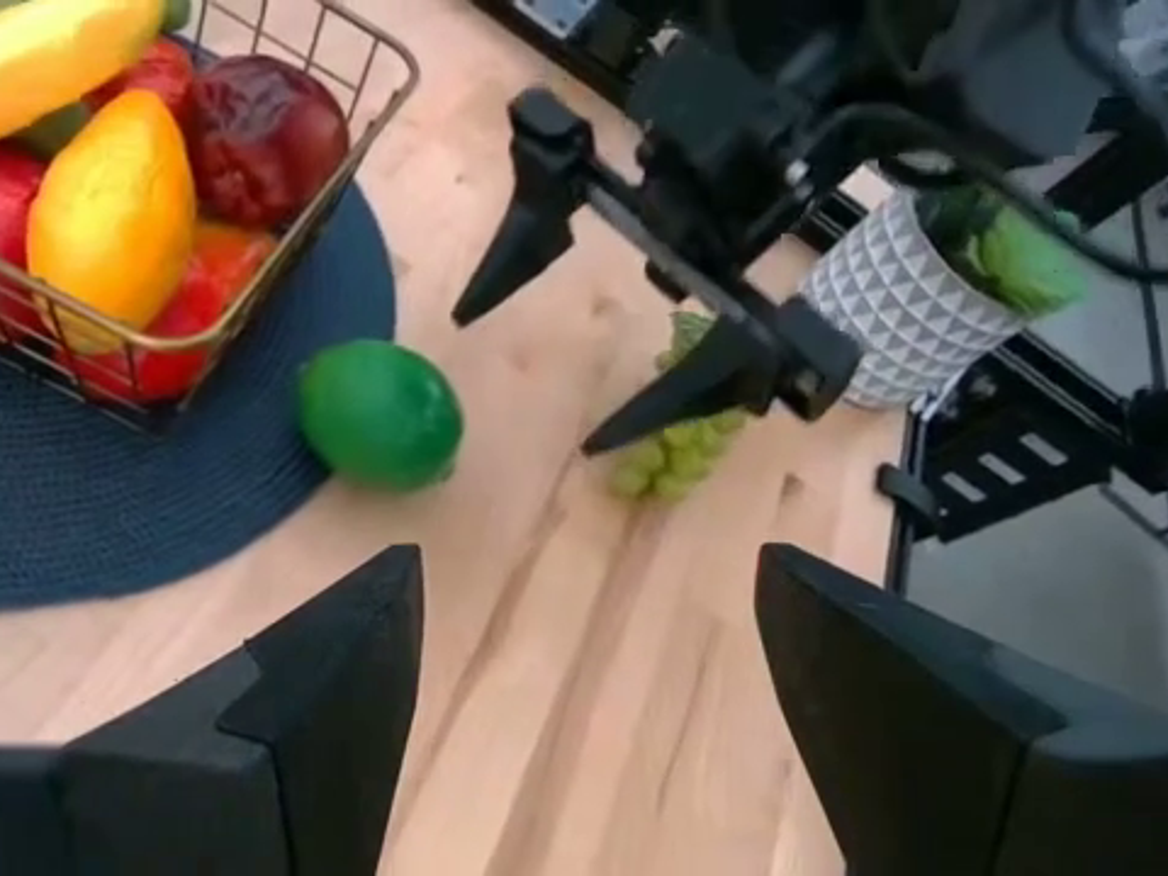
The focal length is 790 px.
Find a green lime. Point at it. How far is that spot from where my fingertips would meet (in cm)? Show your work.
Where the fingertips would meet: at (587, 583), depth ≈ 11.0 cm
Green lime: at (380, 422), depth ≈ 35.5 cm
Forward = object depth - fingertip depth = 35.5 - 11.0 = 24.5 cm
Right of the fingertips ≈ -7.0 cm
Down from the fingertips ≈ -2.9 cm
Total distance = sqrt(forward^2 + right^2 + down^2) = sqrt(24.5^2 + (-7.0)^2 + (-2.9)^2) = 25.6 cm
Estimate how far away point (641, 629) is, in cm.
43.1
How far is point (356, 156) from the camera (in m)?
0.342
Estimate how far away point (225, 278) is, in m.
0.357
